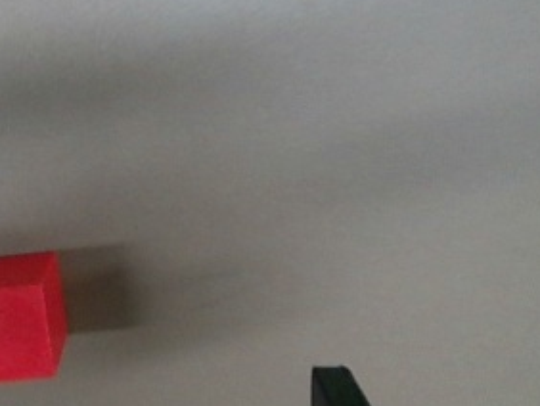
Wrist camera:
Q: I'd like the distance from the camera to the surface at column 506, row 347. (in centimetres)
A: About 31.3 centimetres.
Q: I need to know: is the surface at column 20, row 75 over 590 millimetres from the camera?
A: No.
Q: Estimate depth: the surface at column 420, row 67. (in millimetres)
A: About 278 millimetres.
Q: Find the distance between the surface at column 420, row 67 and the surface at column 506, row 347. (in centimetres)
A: About 11.5 centimetres.
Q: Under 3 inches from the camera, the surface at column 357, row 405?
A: No.
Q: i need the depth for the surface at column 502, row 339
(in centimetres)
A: About 31.2 centimetres.
